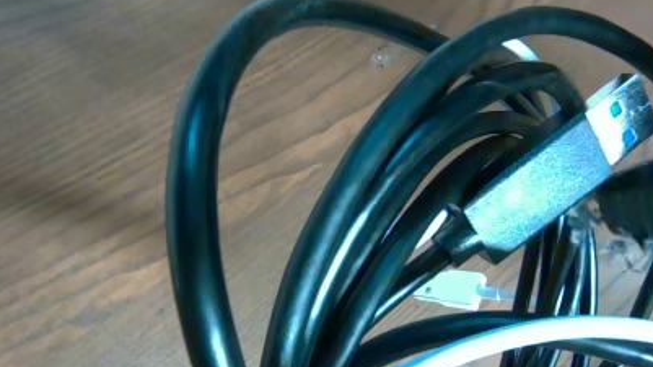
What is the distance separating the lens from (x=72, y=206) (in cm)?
33.7

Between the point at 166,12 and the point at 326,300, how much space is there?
37.5 cm

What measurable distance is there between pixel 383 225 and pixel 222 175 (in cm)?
29.6

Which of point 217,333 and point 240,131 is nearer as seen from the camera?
point 217,333

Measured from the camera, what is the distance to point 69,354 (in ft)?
1.011

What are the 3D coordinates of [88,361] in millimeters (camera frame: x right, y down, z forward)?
(-148, 110, 311)

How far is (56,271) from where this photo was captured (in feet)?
1.053

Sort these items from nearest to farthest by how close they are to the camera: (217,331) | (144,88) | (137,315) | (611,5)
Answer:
(217,331) → (137,315) → (144,88) → (611,5)

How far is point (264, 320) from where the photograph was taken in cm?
35.9

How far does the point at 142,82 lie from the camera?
383 millimetres

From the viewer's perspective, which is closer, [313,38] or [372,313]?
[372,313]

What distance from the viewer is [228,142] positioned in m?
0.391

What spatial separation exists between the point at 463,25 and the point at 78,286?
0.401 metres

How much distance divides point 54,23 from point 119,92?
6.8 cm

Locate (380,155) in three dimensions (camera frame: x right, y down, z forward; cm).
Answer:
(0.9, -0.5, 9.8)

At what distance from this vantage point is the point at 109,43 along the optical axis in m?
0.384

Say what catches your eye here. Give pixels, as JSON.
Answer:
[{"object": "blue insert", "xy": [616, 108]}]

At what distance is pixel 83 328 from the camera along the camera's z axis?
0.316 m
